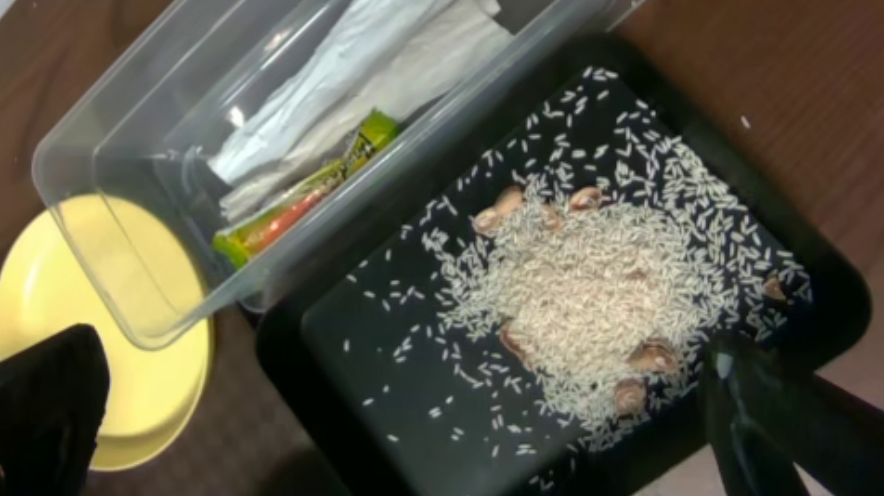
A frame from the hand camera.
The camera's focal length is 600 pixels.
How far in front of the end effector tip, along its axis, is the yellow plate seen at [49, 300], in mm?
289mm.
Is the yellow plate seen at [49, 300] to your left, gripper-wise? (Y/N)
Y.
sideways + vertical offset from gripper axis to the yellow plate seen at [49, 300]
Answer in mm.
Left 260mm; down 208mm.
